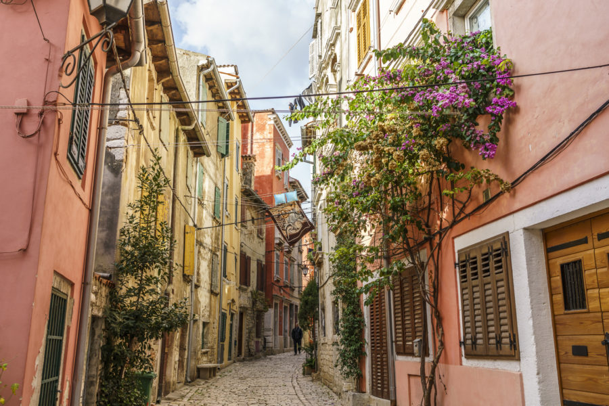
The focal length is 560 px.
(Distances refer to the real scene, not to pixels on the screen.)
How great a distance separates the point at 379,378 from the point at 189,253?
294 inches

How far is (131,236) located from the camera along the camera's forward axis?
950 cm

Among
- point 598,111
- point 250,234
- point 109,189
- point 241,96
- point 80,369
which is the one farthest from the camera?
point 250,234

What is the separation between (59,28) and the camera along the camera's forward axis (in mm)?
5664

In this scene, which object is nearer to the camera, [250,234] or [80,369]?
[80,369]

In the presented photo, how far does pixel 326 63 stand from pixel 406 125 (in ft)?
37.6

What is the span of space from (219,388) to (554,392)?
1196 cm

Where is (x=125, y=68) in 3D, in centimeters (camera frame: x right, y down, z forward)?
(-261, -197, 815)

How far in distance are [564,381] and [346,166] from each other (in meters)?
4.54

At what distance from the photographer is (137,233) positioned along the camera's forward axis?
9883mm

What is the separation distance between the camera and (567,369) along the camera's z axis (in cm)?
510

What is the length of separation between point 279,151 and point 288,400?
1126 inches

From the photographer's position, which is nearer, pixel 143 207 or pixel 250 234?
pixel 143 207

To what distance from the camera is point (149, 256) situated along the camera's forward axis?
942 cm

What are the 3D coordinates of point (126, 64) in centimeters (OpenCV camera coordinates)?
(-259, -201, 811)

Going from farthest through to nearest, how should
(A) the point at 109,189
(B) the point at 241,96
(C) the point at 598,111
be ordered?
(B) the point at 241,96
(A) the point at 109,189
(C) the point at 598,111

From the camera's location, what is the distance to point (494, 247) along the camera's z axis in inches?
237

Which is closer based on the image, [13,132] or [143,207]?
[13,132]

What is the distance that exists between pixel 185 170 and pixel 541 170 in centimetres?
1202

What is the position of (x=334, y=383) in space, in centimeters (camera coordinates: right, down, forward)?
(79, 476, 1476)

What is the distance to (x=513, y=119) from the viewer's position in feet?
18.9

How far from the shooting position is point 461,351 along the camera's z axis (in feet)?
22.1

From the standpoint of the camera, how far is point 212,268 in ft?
67.9
